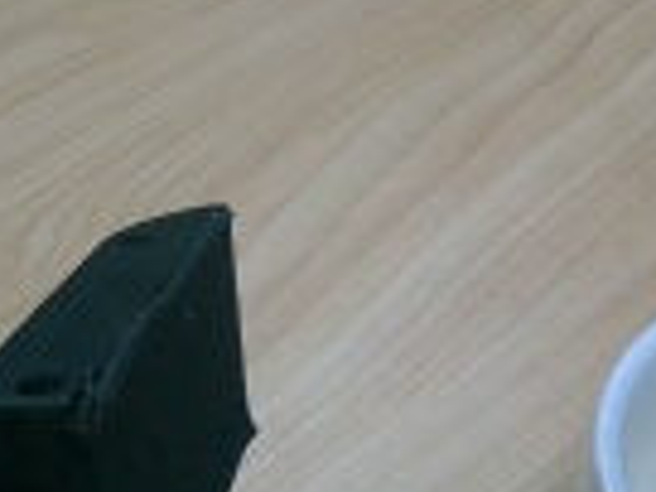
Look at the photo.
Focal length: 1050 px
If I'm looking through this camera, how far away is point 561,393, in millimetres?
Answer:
226 mm
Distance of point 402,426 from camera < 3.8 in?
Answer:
no
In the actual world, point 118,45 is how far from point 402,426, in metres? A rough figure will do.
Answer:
0.17 m
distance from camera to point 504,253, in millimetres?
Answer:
259 mm
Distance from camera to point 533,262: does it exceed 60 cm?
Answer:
no
